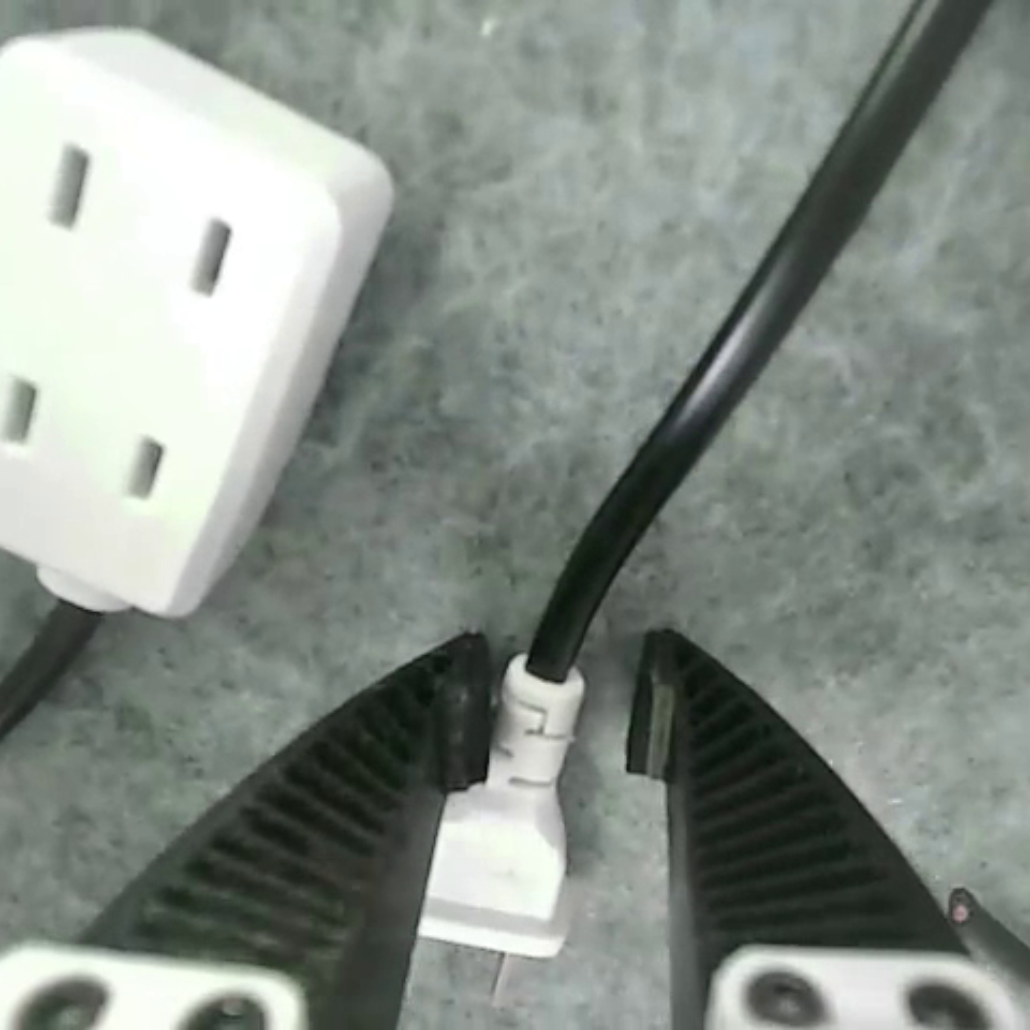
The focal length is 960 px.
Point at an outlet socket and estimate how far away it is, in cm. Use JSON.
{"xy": [131, 322], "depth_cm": 8.3}
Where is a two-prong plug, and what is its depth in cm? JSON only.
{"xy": [501, 848], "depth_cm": 12.0}
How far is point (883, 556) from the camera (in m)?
0.115
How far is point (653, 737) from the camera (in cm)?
10.9
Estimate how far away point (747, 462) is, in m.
0.110
